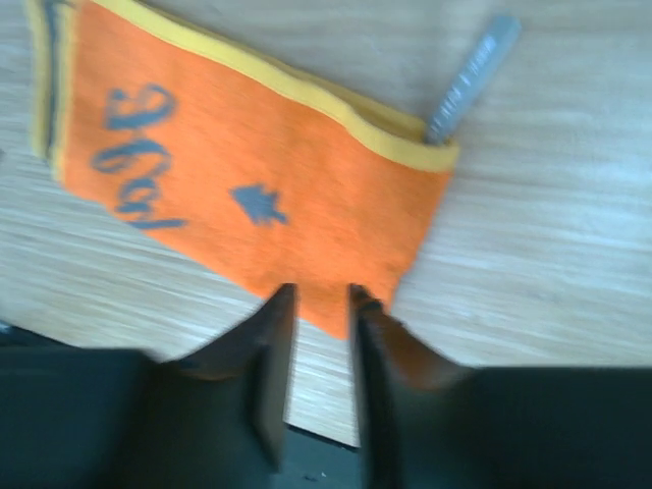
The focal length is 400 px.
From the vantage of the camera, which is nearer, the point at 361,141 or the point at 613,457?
the point at 613,457

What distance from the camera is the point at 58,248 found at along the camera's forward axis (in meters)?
0.338

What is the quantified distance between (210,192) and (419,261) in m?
0.126

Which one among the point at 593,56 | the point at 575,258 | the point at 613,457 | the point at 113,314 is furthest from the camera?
the point at 113,314

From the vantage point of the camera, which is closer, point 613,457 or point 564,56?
point 613,457

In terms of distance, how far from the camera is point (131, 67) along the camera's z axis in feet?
0.723

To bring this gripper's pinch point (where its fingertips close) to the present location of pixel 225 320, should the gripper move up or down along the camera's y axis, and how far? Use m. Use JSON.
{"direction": "down", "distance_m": 0.038}

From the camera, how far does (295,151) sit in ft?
0.667

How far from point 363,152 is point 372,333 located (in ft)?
0.367

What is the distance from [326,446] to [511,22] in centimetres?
29.2

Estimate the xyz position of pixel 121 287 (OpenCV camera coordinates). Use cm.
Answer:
(-16.9, 3.6, 32.6)

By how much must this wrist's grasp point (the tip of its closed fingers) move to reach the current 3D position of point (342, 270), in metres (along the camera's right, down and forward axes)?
(0.011, -0.003, 0.071)

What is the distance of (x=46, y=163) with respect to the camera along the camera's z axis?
0.302 meters

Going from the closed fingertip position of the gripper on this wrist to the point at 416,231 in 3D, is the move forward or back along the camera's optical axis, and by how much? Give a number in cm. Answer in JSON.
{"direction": "forward", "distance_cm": 4.8}

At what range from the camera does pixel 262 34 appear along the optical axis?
20.1 centimetres

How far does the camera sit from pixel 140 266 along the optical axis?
307mm

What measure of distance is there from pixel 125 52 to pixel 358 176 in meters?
0.148

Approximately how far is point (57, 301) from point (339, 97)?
33.7 centimetres

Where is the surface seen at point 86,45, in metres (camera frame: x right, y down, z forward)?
(-0.138, -0.113, 0.225)

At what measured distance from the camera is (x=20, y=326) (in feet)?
1.368

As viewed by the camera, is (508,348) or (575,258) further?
(508,348)

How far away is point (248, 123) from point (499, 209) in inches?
5.24

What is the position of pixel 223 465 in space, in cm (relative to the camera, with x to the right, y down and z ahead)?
(-1.7, 3.5, 6.3)

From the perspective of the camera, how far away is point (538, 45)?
0.160 m

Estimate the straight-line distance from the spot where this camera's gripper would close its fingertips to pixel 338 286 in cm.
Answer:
7.7

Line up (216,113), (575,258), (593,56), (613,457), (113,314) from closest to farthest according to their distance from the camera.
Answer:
(613,457), (593,56), (575,258), (216,113), (113,314)

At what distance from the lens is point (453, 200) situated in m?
0.197
